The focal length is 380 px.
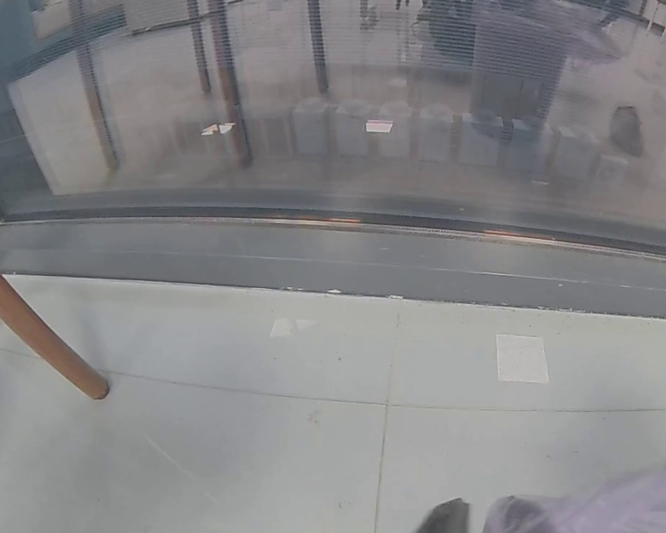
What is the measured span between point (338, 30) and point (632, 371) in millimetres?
519

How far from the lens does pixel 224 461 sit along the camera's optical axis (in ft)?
1.142

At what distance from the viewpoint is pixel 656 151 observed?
1.084 feet

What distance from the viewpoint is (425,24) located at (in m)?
0.347

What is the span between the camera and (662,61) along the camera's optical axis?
0.271 meters

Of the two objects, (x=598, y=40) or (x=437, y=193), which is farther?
(x=437, y=193)

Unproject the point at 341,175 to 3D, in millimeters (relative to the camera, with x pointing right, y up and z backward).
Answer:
(8, 115, -489)

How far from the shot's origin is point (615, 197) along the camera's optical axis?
1.266ft

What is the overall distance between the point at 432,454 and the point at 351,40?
42.7cm

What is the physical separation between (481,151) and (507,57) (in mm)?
112

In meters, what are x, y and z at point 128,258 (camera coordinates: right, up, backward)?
(-0.286, 0.015, -0.532)

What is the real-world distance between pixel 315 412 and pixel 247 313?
16.5 centimetres

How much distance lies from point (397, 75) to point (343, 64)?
0.060 m

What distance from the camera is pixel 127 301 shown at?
1.738 feet

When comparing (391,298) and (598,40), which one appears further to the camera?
(391,298)

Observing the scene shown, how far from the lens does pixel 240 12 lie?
410 millimetres

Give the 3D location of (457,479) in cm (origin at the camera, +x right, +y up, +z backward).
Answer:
(10.2, -19.5, -29.7)

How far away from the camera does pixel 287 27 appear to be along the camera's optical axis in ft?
1.310

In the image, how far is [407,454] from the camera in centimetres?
32.4

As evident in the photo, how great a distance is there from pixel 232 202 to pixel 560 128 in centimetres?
44.3

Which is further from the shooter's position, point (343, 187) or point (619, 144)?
point (343, 187)
